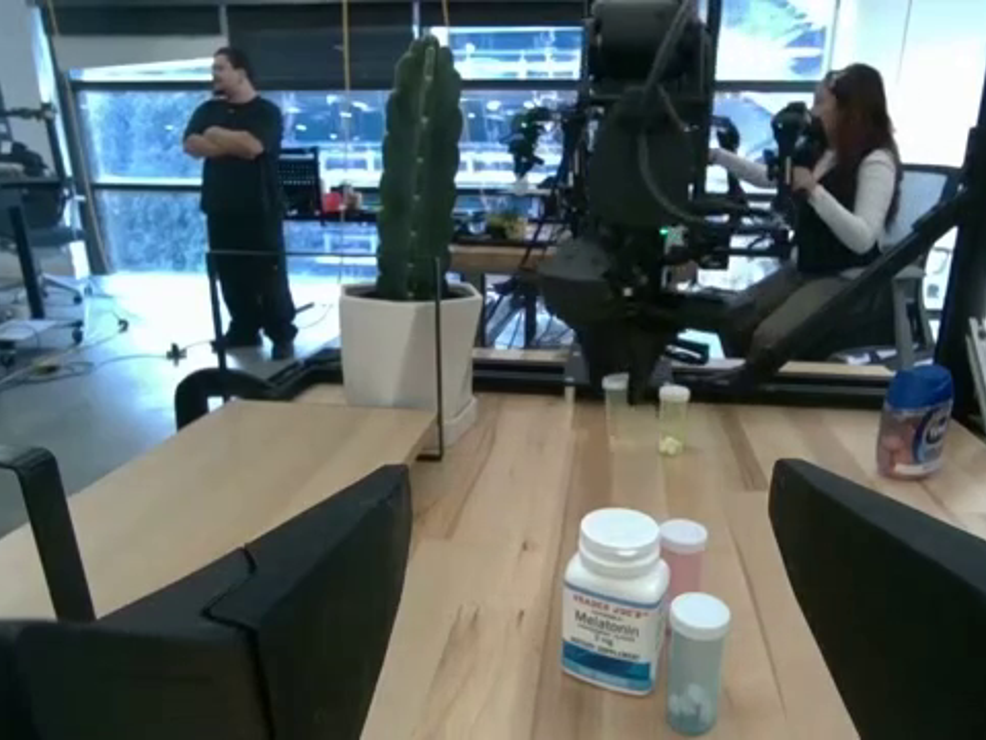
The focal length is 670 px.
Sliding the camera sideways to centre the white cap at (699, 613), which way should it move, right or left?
right
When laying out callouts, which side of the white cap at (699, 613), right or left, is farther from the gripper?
right
